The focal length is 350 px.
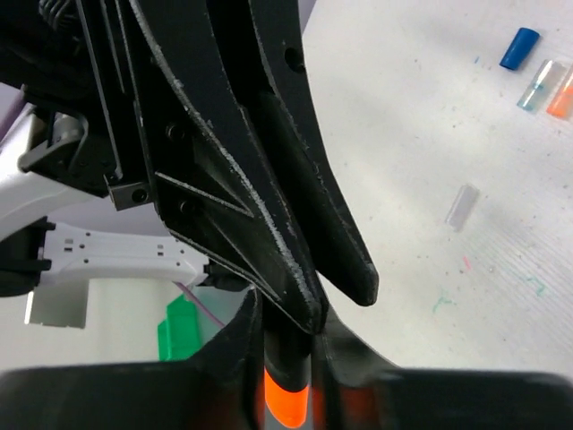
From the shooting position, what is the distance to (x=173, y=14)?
0.308 feet

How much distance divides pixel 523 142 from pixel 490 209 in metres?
0.062

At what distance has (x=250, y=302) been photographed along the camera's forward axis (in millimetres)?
117

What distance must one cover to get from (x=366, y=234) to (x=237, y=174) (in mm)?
368

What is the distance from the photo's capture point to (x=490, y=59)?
0.324 m

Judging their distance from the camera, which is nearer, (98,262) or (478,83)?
(478,83)

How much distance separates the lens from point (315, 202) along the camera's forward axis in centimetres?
10.7

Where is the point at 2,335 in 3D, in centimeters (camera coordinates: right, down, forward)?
(-94.8, 37.3, 113.2)

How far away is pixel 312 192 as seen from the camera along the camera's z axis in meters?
0.107

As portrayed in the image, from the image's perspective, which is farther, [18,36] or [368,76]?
[368,76]

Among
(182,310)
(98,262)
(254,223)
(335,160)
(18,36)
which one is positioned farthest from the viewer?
(182,310)

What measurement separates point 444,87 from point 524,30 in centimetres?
8.5

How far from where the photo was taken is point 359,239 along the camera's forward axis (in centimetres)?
10.4

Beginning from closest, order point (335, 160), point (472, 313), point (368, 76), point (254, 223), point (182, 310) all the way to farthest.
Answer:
point (254, 223) → point (472, 313) → point (368, 76) → point (335, 160) → point (182, 310)

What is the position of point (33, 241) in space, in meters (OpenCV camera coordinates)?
(-0.290, 0.023, 0.388)

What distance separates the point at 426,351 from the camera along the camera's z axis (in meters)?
0.359

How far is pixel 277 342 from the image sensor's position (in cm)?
12.8

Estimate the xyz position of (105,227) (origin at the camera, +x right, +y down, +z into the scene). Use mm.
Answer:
(-401, 14, 745)

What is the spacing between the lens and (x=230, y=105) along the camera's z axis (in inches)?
3.88

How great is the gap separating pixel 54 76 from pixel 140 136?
4.05 inches

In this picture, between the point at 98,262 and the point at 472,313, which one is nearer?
the point at 472,313

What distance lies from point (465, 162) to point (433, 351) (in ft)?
0.623
